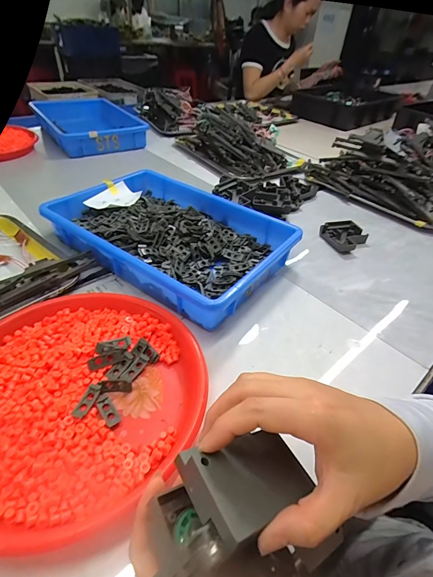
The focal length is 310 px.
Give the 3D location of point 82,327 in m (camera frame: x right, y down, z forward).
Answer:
(-0.160, 0.047, 0.376)

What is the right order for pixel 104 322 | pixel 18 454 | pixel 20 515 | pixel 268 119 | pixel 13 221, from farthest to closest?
pixel 268 119 > pixel 13 221 > pixel 104 322 > pixel 18 454 > pixel 20 515

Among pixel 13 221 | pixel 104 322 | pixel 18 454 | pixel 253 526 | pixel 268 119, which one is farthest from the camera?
pixel 268 119

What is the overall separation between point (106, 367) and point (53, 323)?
0.293ft

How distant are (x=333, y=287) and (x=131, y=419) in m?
0.353

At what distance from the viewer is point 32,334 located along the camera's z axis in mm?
361

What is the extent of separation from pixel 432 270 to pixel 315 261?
0.207m

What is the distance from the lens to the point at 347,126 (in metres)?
1.318

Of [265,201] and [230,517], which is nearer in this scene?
[230,517]

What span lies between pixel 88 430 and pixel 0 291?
22.4 cm

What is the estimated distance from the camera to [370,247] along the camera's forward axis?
0.595m

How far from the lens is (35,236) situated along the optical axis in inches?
20.28

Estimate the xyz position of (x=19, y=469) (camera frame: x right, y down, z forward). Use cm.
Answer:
(-16.2, 14.9, 25.9)

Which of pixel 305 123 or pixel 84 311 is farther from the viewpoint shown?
pixel 305 123

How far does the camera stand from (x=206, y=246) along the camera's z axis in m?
0.519

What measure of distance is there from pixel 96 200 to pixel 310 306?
1.378ft

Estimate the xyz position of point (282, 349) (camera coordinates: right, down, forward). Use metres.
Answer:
(0.085, 0.078, 0.402)

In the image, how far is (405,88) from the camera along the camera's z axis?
196.7cm

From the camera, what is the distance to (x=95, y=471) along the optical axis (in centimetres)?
26.6

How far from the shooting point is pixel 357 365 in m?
0.388

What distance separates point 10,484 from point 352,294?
471mm

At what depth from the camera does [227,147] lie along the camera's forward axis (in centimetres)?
81.7

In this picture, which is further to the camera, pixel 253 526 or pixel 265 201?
pixel 265 201
